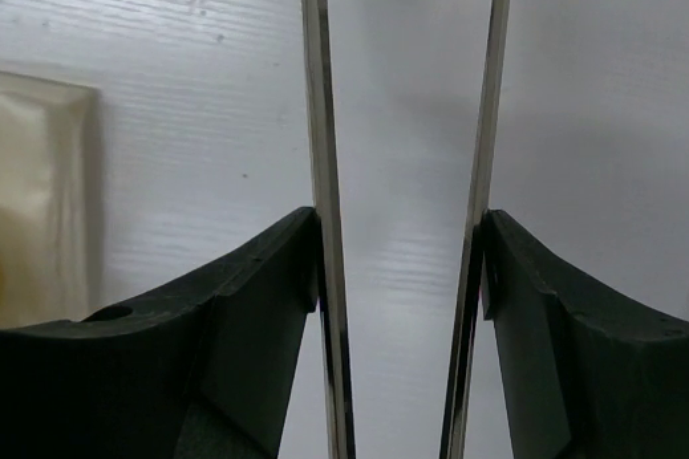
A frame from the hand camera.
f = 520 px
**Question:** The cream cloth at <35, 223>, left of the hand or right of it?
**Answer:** Looks like left.

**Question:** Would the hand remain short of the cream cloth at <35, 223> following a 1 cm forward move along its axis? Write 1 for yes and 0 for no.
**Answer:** 1

